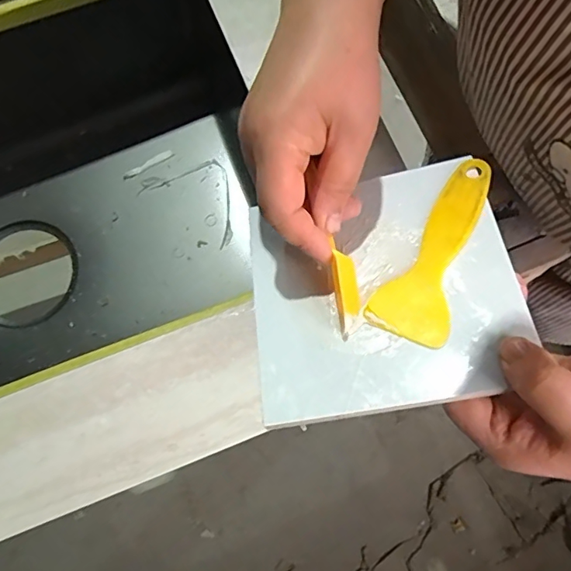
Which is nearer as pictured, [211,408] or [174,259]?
[211,408]

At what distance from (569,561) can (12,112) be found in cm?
133.6

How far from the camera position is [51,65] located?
0.57 m

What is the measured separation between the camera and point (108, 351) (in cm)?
41.1

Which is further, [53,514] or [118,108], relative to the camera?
[118,108]

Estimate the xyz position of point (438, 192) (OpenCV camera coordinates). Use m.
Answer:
(0.096, -0.058, 0.312)

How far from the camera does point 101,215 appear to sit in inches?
25.49

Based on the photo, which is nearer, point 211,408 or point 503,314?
point 503,314

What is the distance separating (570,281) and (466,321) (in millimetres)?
315

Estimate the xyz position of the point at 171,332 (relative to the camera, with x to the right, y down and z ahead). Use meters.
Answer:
(-0.093, 0.038, 0.407)

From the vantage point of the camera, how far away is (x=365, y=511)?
1.14 m

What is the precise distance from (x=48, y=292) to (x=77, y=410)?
3.074 feet

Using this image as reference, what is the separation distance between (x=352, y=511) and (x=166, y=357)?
907 millimetres

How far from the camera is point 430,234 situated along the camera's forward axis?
29.9cm

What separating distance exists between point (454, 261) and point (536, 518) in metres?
1.10

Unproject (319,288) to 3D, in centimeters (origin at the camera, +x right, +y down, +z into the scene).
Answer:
(2.1, 0.2, 30.5)

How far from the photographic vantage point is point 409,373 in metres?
0.27

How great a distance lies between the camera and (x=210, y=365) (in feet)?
1.30

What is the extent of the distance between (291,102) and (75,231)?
0.48 m

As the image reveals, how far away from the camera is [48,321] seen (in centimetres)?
61.3

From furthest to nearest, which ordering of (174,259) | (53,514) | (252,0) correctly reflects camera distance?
(174,259)
(252,0)
(53,514)

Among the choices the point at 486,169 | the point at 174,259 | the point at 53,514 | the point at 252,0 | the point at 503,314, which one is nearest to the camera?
the point at 503,314

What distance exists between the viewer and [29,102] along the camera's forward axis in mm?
602
